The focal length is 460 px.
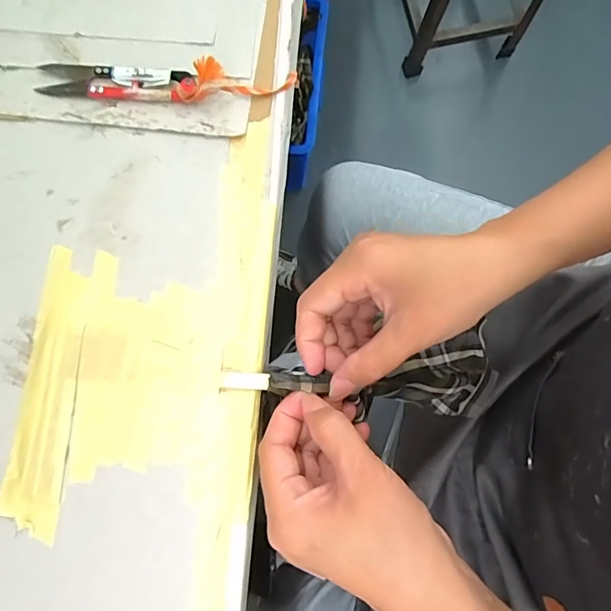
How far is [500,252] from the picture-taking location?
23.8 cm

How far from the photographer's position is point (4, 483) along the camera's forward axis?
25.9cm

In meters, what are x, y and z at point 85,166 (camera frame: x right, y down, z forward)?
(-0.141, -0.089, 0.297)

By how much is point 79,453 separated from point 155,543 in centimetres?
6.6

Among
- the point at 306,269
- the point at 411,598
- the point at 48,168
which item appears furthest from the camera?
the point at 306,269

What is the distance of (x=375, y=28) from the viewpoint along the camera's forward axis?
1.132 meters

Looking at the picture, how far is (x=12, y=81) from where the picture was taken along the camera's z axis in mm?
307

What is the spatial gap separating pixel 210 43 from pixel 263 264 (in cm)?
15.6

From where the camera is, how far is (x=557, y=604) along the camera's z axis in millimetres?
349

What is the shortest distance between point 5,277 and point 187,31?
0.199 m

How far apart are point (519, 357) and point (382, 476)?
10.43 inches

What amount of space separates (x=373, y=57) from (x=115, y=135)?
1.001 m

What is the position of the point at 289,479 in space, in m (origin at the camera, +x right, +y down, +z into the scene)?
(-0.008, 0.086, 0.229)

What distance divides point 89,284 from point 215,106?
5.48 inches

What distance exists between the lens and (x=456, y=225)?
1.646ft

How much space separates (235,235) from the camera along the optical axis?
0.289 meters

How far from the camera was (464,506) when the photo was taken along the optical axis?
0.448m

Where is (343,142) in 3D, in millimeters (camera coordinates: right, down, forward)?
(94, -409, 1160)

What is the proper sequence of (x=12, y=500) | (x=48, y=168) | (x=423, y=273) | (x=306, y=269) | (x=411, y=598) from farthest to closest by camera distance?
(x=306, y=269) → (x=48, y=168) → (x=12, y=500) → (x=423, y=273) → (x=411, y=598)

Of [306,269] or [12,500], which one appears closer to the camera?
[12,500]

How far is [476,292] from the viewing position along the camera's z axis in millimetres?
235

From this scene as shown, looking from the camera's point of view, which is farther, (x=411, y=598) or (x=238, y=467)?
(x=238, y=467)

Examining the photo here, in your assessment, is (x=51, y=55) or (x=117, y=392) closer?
(x=117, y=392)
